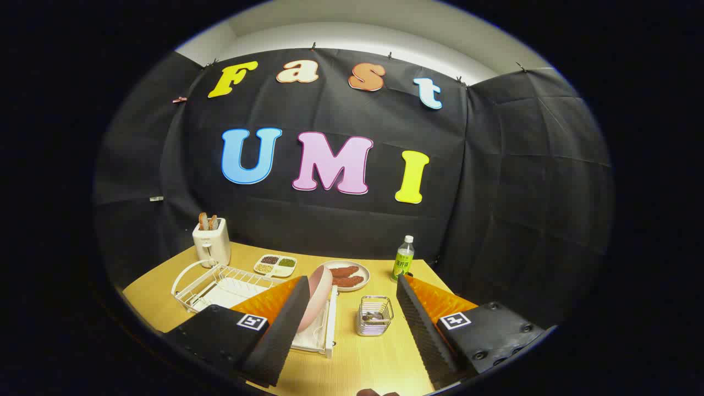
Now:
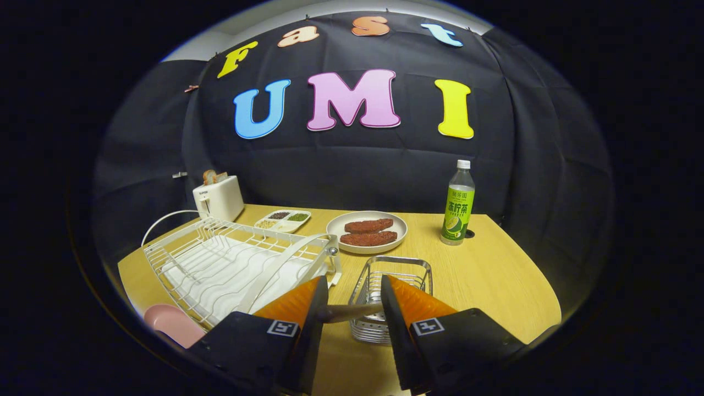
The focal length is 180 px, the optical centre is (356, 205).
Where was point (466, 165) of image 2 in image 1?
[410, 240]
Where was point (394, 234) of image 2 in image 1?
[361, 278]
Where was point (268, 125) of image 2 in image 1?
[256, 174]
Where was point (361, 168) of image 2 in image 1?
[332, 224]
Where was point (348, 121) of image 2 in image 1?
[327, 186]
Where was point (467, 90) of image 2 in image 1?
[427, 160]
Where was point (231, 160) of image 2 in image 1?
[213, 198]
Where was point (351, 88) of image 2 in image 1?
[334, 154]
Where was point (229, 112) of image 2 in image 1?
[216, 146]
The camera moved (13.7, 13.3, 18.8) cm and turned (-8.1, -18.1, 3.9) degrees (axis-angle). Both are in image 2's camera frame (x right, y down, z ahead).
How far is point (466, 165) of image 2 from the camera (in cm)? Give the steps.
In image 1: (410, 240)
Lens distortion: too large to triangulate
Estimated depth ≈ 31.6 cm
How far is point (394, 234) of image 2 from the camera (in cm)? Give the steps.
In image 1: (361, 278)
Lens distortion: too large to triangulate
Estimated depth ≈ 39.8 cm
